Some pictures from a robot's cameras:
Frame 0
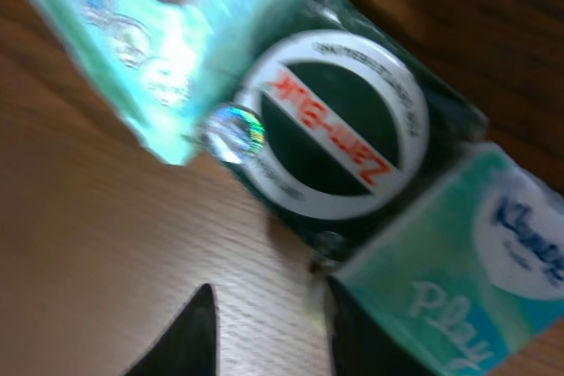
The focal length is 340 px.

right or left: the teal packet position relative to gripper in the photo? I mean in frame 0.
Right.
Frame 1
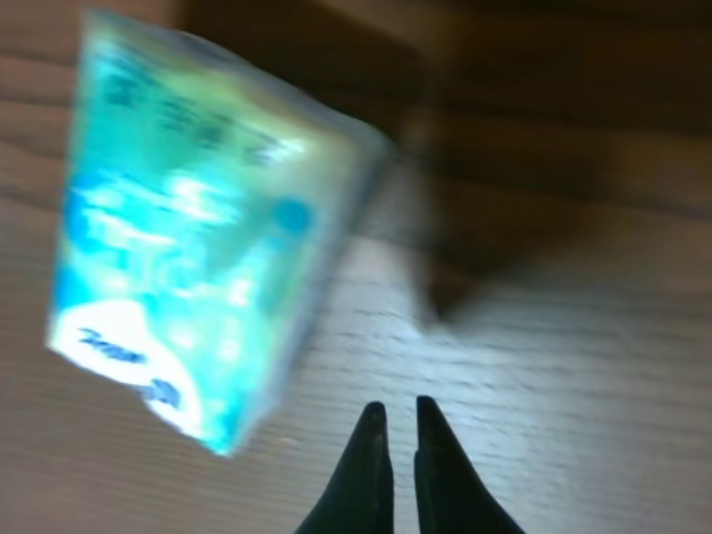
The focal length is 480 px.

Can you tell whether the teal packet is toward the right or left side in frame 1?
Left.
